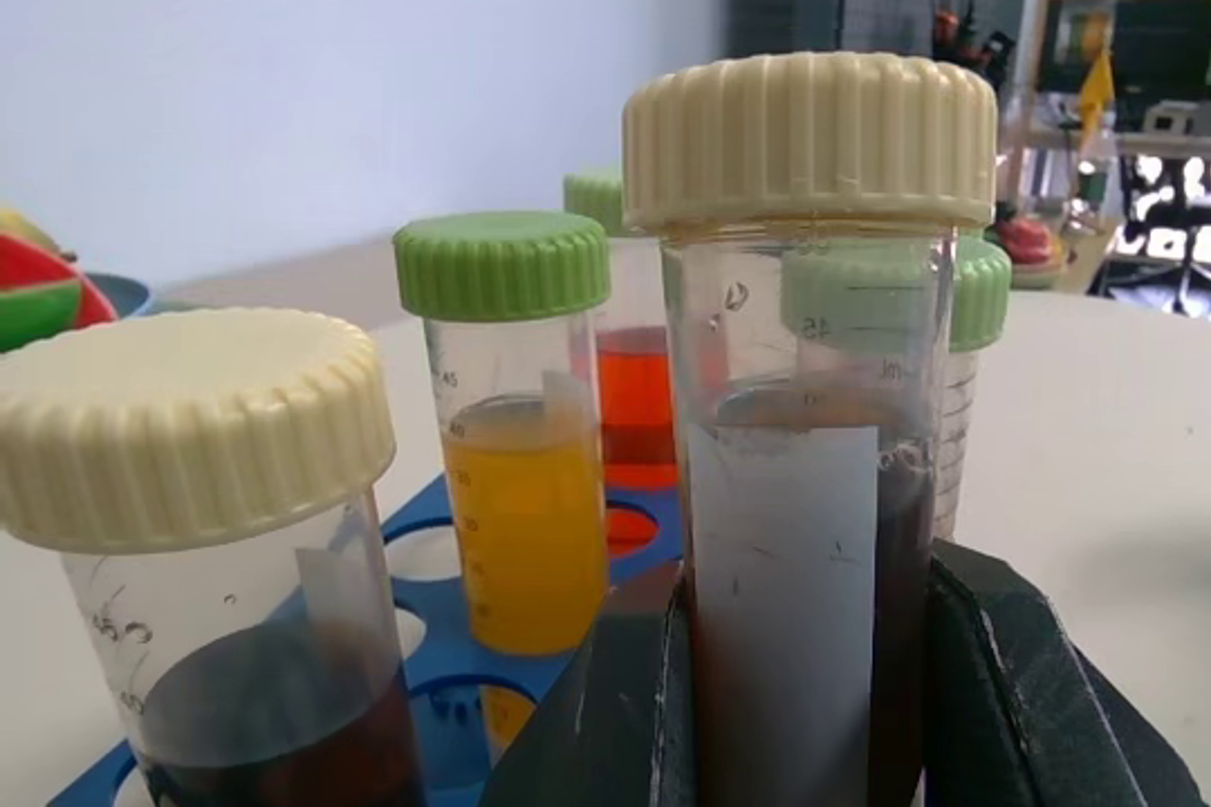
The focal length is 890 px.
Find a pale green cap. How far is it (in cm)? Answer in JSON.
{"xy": [490, 265], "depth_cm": 13.6}
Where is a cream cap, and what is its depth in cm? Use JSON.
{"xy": [207, 427], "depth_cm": 7.5}
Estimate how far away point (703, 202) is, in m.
0.07
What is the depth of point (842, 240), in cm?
7.0
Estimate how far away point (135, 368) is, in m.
0.08
